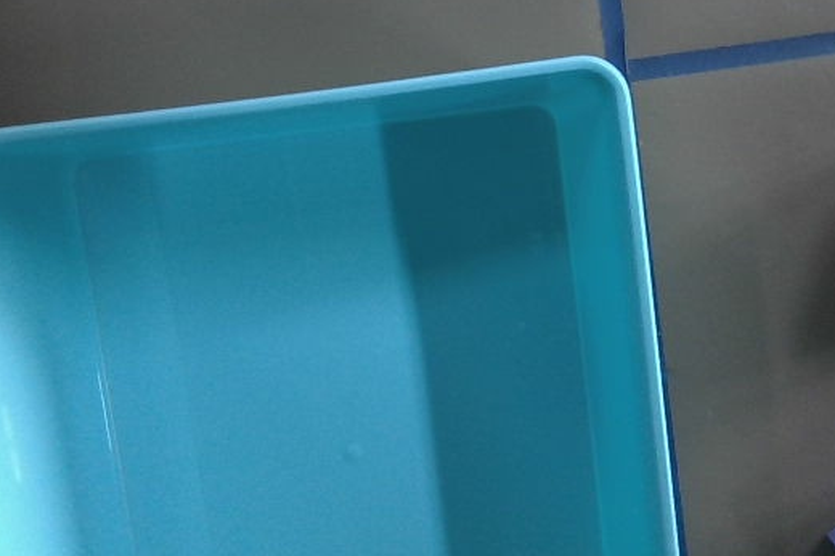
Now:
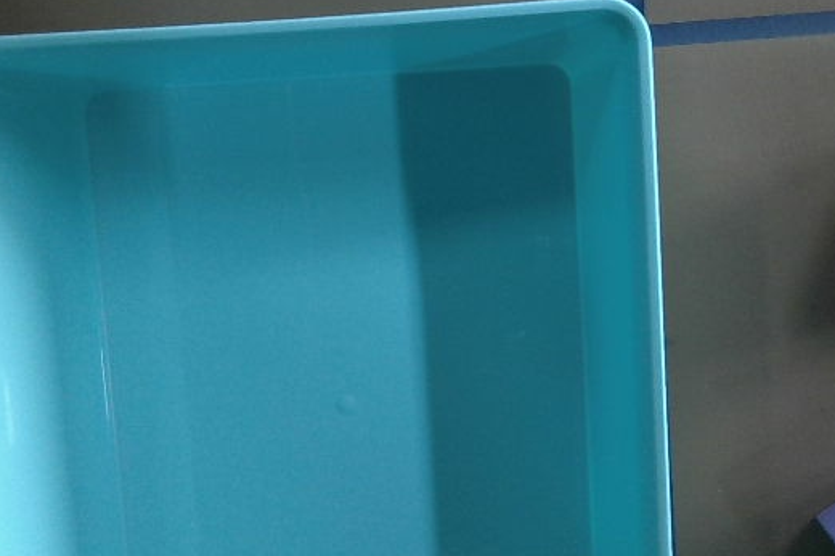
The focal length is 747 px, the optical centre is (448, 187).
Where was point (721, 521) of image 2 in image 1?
[733, 545]
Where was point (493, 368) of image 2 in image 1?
[498, 409]
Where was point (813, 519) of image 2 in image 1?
[825, 537]
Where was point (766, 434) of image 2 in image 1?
[773, 457]
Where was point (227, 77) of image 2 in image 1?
[214, 138]
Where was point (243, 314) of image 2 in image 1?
[245, 370]
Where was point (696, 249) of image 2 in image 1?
[691, 278]
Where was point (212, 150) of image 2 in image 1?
[205, 210]
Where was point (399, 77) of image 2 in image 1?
[385, 127]
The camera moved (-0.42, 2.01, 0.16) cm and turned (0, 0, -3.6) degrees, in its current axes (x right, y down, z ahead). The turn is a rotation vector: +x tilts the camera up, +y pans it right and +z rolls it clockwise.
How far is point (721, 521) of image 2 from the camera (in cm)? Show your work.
In image 1: (733, 545)
Lens distortion: small
With the camera's turn undone = (733, 545) rotated by (0, 0, 3.6) degrees = (710, 562)
Disparity in y = 562 - 521 = 41 px
Pixels from centre = 562 - 187 = 375 px
Depth = (focal length * move down - pixels from centre * move ahead) / disparity = (747 * 2.01 - 375 * 0.16) / 41 = (1501.47 - 60) / 41 = 1441.47 / 41 = 35.2 cm
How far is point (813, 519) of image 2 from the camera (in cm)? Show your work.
In image 1: (825, 537)
Lens distortion: small
With the camera's turn undone = (825, 537) rotated by (0, 0, 3.6) degrees = (802, 560)
Disparity in y = 560 - 519 = 41 px
Pixels from centre = 560 - 187 = 373 px
Depth = (focal length * move down - pixels from centre * move ahead) / disparity = (747 * 2.01 - 373 * 0.16) / 41 = (1501.47 - 59.68) / 41 = 1441.79 / 41 = 35.2 cm
